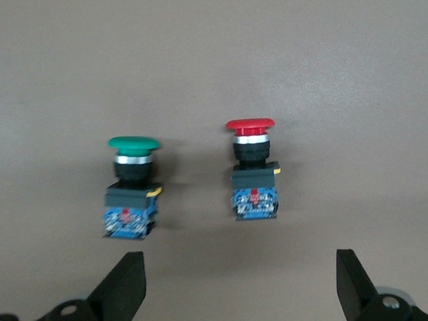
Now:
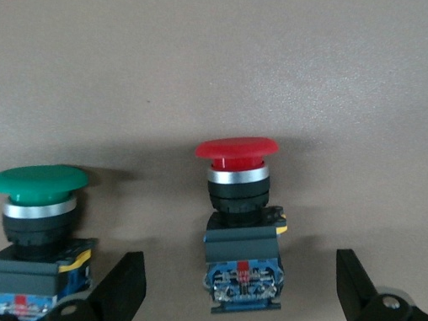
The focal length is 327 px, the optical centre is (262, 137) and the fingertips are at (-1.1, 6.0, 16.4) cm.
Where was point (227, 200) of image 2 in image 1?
[244, 153]
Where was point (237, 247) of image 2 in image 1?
[251, 181]
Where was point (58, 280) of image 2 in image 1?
[146, 201]
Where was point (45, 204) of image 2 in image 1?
[137, 156]
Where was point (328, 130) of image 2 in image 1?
[306, 114]
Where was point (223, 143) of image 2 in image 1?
[242, 120]
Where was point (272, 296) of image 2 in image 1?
[271, 210]
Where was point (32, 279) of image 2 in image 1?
[132, 199]
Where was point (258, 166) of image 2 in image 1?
[263, 133]
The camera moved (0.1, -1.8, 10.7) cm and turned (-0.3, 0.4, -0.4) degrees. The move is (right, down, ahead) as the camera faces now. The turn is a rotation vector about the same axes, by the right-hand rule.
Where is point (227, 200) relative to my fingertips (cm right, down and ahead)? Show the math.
In image 1: (244, 153)
Lens distortion: small
With the camera's turn undone = (244, 153) rotated by (0.3, -0.4, 0.4) degrees = (242, 151)
Shift in y = 151 − 200 = -49 px
Pixels from centre = 151 − 137 = 14 px
Depth = (focal length × move down − pixels from centre × move ahead) ÷ shift = (327 × (-1.8) − 14 × 10.7) ÷ (-49) = (-588.6 − 149.8) ÷ (-49) = -738.4 ÷ (-49) = 15.1 cm
Right of the camera = (x − centre x) × depth ÷ focal length = (227 − 262) × 15.1 ÷ 327 = -1.6 cm
Down from the camera = (y − centre y) × depth ÷ focal length = (200 − 137) × 15.1 ÷ 327 = 2.9 cm
Offset = (right, down, depth) − fingertips = (-1.6, 2.9, 15.1) − (-1.1, 6.0, 16.4) = (-0.5, -3.1, -1.3) cm
Would closing now pinch that exact spot? no
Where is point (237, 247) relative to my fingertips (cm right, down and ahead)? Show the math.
In image 1: (251, 181)
Lens distortion: small
With the camera's turn undone = (251, 181) rotated by (0.3, -0.4, 0.4) degrees = (248, 179)
Shift in y = 179 − 247 = -68 px
Pixels from centre = 179 − 137 = 42 px
Depth = (focal length × move down − pixels from centre × move ahead) ÷ shift = (327 × (-1.8) − 42 × 10.7) ÷ (-68) = (-588.6 − 449.4) ÷ (-68) = -1038 ÷ (-68) = 15.3 cm
Right of the camera = (x − centre x) × depth ÷ focal length = (237 − 262) × 15.3 ÷ 327 = -1.2 cm
Down from the camera = (y − centre y) × depth ÷ focal length = (247 − 137) × 15.3 ÷ 327 = 5.1 cm
Offset = (right, down, depth) − fingertips = (-1.2, 5.1, 15.3) − (-1.1, 6.0, 16.4) = (-0.1, -0.9, -1.1) cm
Would closing now pinch that exact spot? yes
